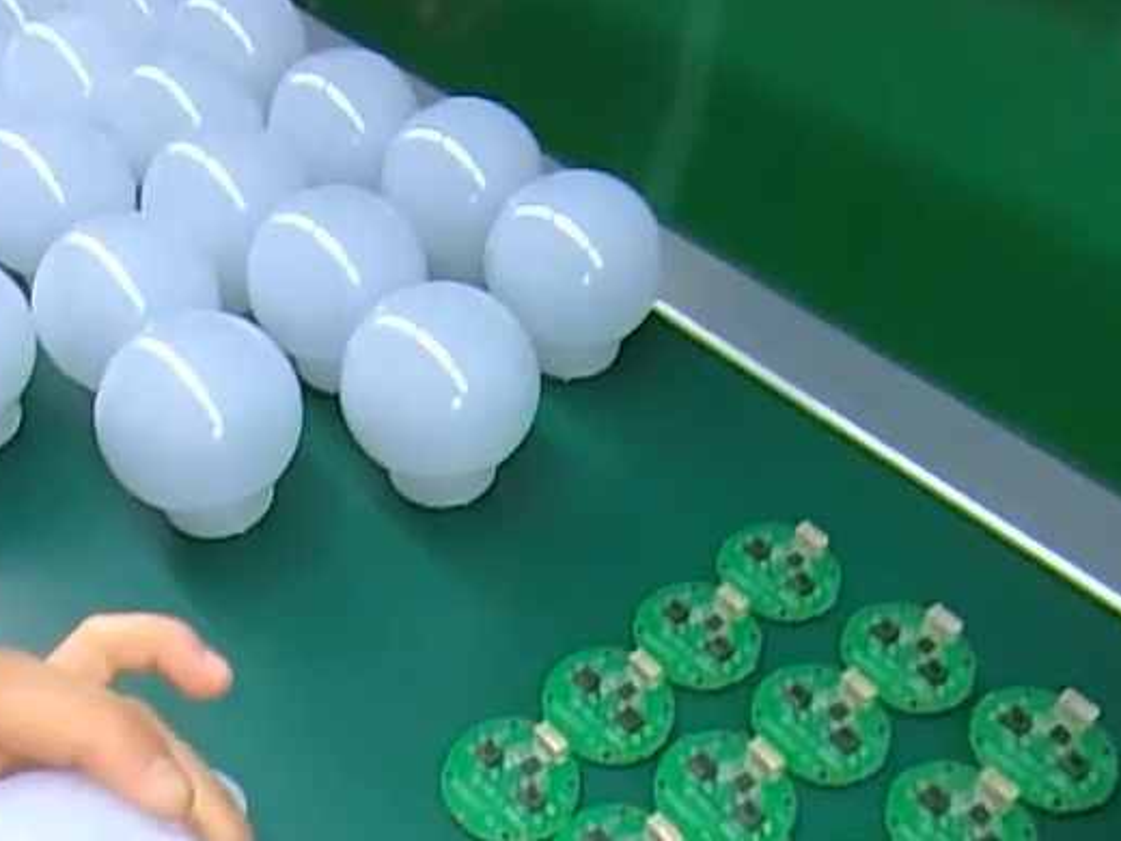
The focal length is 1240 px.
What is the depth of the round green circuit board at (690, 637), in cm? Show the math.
Edge pixels: (632, 634), (763, 635)
True size ≈ 3.8 cm
Apparent size = √((763 - 632)² + (635 - 634)²) = 131 px
Depth = focal length · true size / apparent size = 1240 · 3.8 / 131 = 36.0 cm
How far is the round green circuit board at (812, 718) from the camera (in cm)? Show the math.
Edge pixels: (750, 721), (890, 721)
True size ≈ 3.7 cm
Apparent size = 890 - 750 = 140 px
Depth = focal length · true size / apparent size = 1240 · 3.7 / 140 = 32.8 cm
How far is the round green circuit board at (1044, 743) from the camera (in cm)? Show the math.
Edge pixels: (971, 749), (1117, 749)
True size ≈ 3.8 cm
Apparent size = 1117 - 971 = 146 px
Depth = focal length · true size / apparent size = 1240 · 3.8 / 146 = 32.3 cm
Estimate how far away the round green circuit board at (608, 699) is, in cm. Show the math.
Edge pixels: (541, 705), (675, 705)
True size ≈ 3.7 cm
Apparent size = 675 - 541 = 134 px
Depth = focal length · true size / apparent size = 1240 · 3.7 / 134 = 34.2 cm
